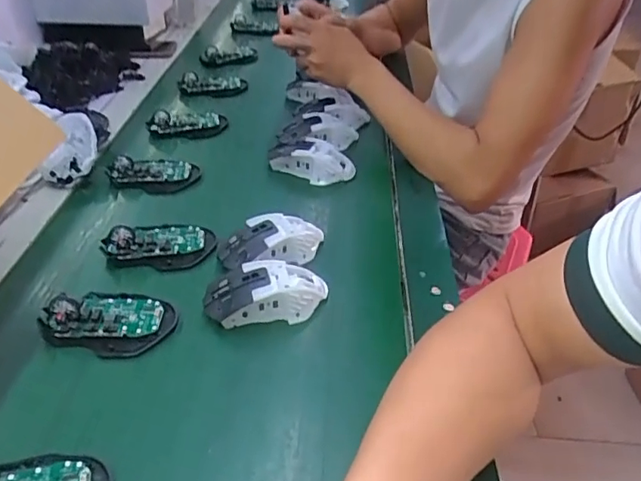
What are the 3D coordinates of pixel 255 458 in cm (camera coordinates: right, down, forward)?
(-4.8, 15.8, 38.7)

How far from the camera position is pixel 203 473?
375 millimetres

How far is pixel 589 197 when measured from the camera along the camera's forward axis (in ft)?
5.367

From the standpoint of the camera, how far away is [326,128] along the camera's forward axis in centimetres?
74.3

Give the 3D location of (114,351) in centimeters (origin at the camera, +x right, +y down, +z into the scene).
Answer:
(-18.1, 9.7, 46.7)

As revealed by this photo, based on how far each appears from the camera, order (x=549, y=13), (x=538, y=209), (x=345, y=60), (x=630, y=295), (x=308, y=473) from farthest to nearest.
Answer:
1. (x=538, y=209)
2. (x=345, y=60)
3. (x=549, y=13)
4. (x=308, y=473)
5. (x=630, y=295)

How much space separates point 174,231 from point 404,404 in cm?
34.0

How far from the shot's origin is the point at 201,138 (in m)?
0.770

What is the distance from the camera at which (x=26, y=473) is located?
36.6 cm

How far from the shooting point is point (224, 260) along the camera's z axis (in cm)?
53.9

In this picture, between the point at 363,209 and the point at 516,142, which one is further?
the point at 363,209

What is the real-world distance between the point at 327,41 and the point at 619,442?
1075 millimetres

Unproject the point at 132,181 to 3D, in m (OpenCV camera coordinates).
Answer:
(-0.236, -0.073, 0.665)

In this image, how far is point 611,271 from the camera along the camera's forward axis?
306 mm

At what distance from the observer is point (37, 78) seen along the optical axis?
84.7cm

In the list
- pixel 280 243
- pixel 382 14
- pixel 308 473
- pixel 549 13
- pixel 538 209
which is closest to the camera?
pixel 308 473

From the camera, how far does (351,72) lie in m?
0.720

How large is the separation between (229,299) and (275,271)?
50 mm

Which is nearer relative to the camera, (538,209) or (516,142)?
(516,142)

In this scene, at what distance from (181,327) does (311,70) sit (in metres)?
0.435

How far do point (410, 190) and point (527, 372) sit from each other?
345 mm

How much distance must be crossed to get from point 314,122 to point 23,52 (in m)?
0.531

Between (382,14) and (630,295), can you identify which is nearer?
(630,295)
